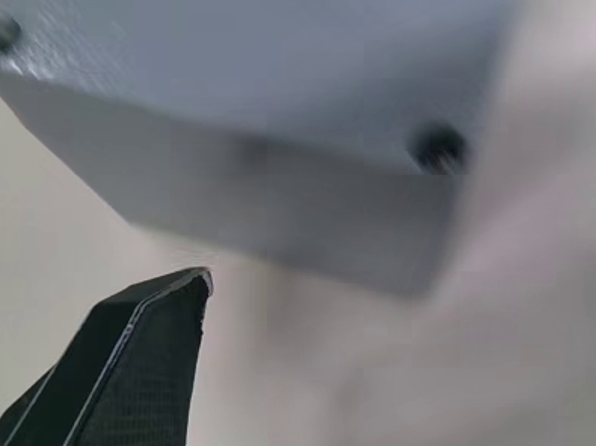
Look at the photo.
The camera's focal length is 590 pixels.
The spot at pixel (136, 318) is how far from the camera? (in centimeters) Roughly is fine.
Somewhere near 7 cm.
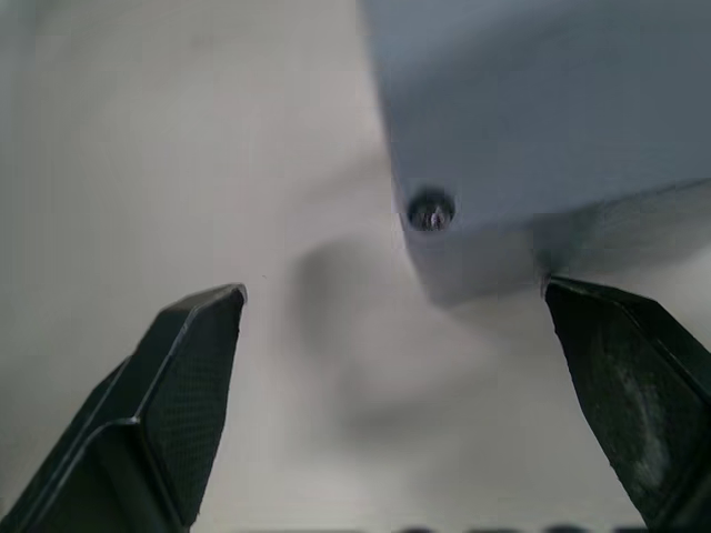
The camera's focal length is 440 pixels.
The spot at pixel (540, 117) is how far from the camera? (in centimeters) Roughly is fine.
Somewhere near 7 cm.
